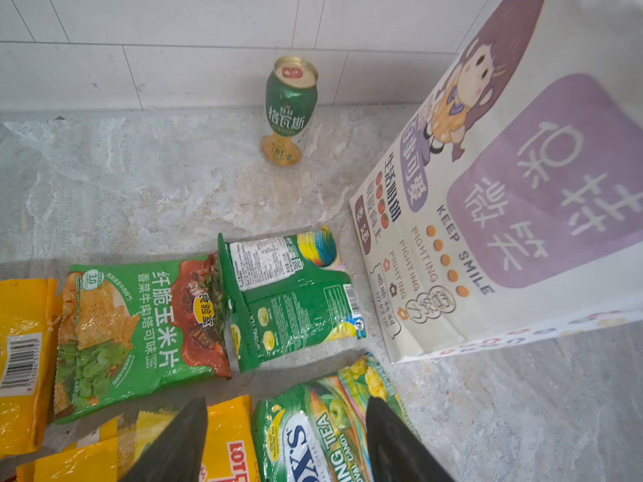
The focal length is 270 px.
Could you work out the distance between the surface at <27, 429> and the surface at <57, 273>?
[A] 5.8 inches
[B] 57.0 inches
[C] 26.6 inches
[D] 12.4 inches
[A] 5.8 inches
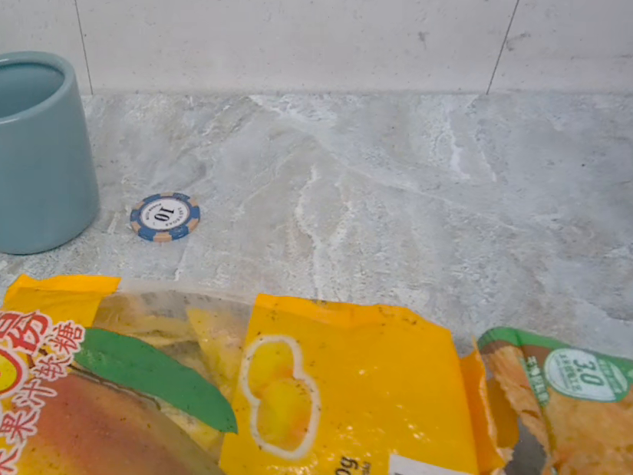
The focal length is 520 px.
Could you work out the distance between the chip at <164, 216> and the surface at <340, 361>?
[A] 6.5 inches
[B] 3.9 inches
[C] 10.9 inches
[A] 6.5 inches
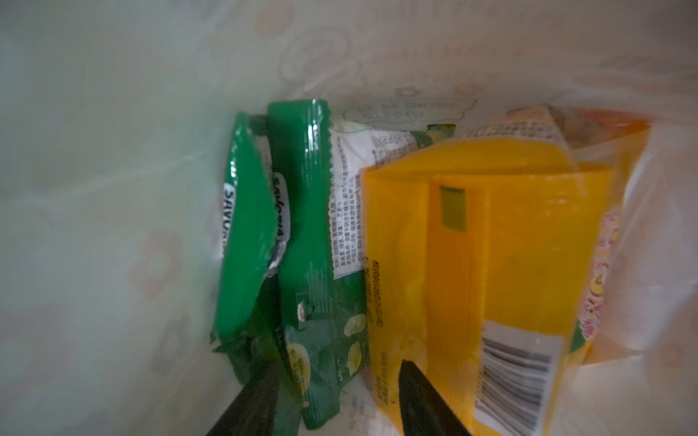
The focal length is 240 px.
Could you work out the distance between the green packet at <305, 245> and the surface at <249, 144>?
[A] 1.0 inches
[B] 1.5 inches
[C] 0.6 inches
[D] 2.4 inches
[B] 1.5 inches
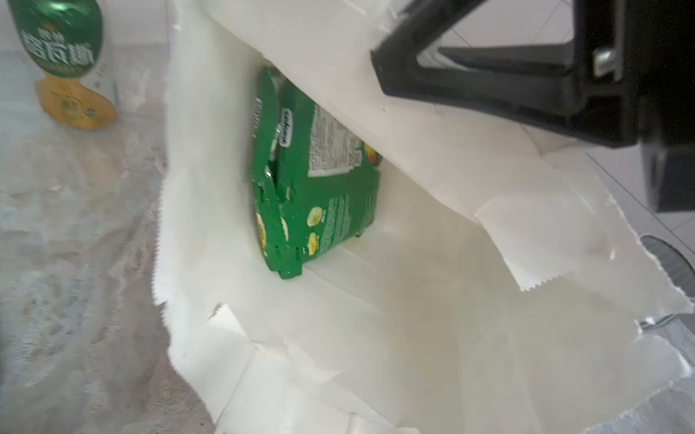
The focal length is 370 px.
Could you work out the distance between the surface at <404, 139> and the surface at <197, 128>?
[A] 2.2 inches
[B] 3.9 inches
[B] 3.9 inches
